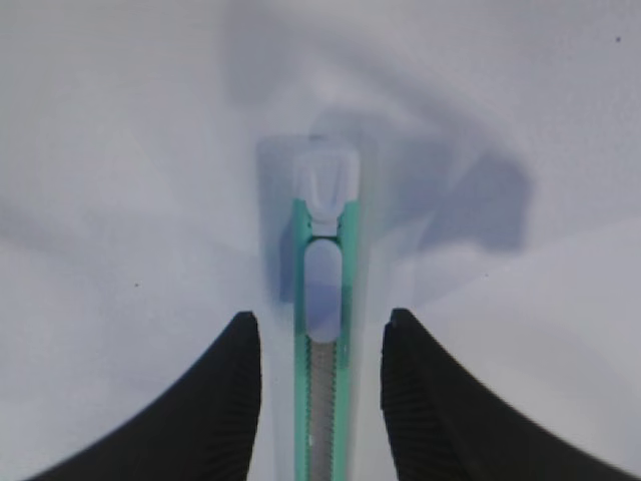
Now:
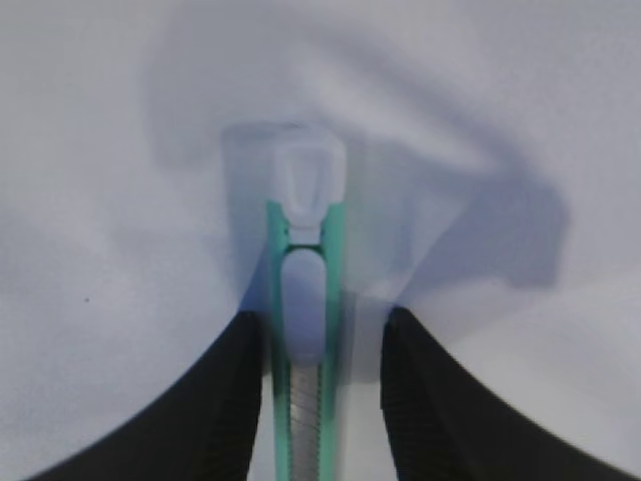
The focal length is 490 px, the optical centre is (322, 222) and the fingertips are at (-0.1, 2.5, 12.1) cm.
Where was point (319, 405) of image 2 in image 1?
[334, 381]
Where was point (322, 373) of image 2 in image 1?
[336, 349]
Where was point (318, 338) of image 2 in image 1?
[335, 316]
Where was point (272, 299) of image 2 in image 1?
[296, 282]
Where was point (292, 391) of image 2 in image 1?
[311, 366]
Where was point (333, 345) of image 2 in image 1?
[347, 325]
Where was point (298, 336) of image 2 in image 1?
[318, 314]
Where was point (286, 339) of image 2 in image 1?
[307, 317]
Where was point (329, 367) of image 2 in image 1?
[343, 341]
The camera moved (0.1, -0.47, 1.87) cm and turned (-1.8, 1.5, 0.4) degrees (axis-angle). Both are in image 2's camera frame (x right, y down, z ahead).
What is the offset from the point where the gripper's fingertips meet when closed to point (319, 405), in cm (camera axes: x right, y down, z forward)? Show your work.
Match in image 1: (334, 381)
Lens distortion: small
Corrected for the turn = (334, 381) rotated by (1.8, -1.5, -0.4) degrees = (322, 364)
Parallax in y = 364 - 405 = -41 px
Pixels from centre = 364 - 222 = 142 px
Depth = (focal length · move down - pixels from centre · move ahead) / parallax = (490 · (-0.47) - 142 · 1.87) / (-41) = (-230.3 - 265.54) / (-41) = -495.84 / (-41) = 12.1 cm
Right of the camera = (x - centre x) · depth / focal length = (319 - 322) · 12.1 / 490 = -0.1 cm
Down from the camera = (y - centre y) · depth / focal length = (405 - 222) · 12.1 / 490 = 4.5 cm
From the fingertips = (right, down, depth) - fingertips = (-0.1, 4.5, 12.1) - (-0.1, 2.5, 12.1) = (0.0, 2.0, 0.0) cm
Is that point where the fingertips would close? maybe
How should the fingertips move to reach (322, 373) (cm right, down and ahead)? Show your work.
Match in image 1: (336, 349)
Lens distortion: small
Corrected for the turn = (336, 349) rotated by (1.8, -1.5, -0.4) degrees = (324, 333)
Parallax in y = 333 - 373 = -40 px
Pixels from centre = 333 - 222 = 111 px
Depth = (focal length · move down - pixels from centre · move ahead) / parallax = (490 · (-0.47) - 111 · 1.87) / (-40) = (-230.3 - 207.57) / (-40) = -437.87 / (-40) = 10.9 cm
Right of the camera = (x - centre x) · depth / focal length = (322 - 322) · 10.9 / 490 = 0.0 cm
Down from the camera = (y - centre y) · depth / focal length = (373 - 222) · 10.9 / 490 = 3.4 cm
From the fingertips = (right, down, depth) - fingertips = (0.0, 3.4, 10.9) - (-0.1, 2.5, 12.1) = (0.1, 0.9, -1.2) cm
Is that point where the fingertips would close? yes
